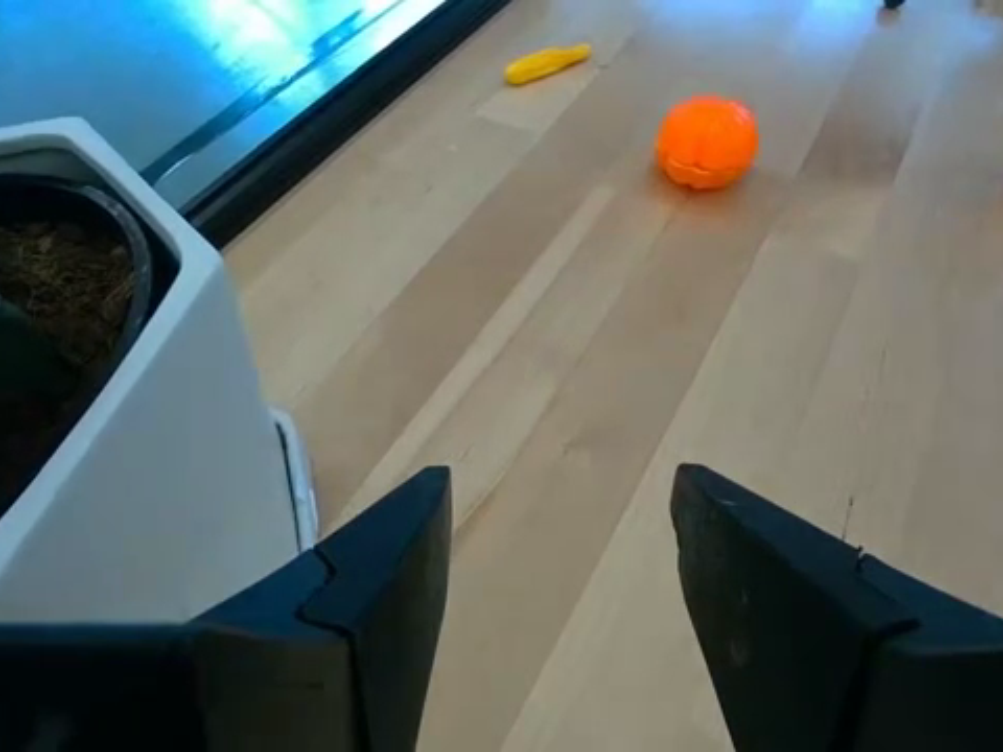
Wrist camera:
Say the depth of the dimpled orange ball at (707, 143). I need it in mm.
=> Its depth is about 348mm.
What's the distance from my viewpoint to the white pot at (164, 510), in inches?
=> The camera is 5.7in from the white pot at (164, 510).
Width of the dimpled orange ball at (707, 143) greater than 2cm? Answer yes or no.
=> Yes.
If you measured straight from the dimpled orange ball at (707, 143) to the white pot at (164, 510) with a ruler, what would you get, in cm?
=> Just about 31.0cm.
